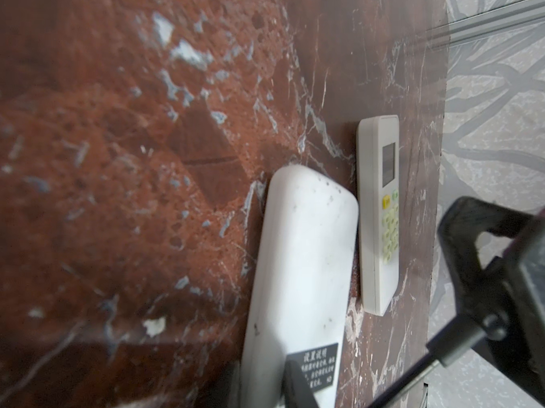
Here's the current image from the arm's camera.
Sideways distance, fingertips to the white remote control near x=377, y=129? Reply in plain English. Answer: Roughly 7.2 cm to the right for the white remote control near x=377, y=129.
Would the gripper still be short of the white remote control near x=377, y=129 after advancing 15 cm in the direction it points? Answer: nope
Give the vertical distance between the gripper's pointing direction and the white remote control near x=377, y=129 in the hand-mounted camera view. Reply in plain English. Answer: Should be 6.1 cm up.
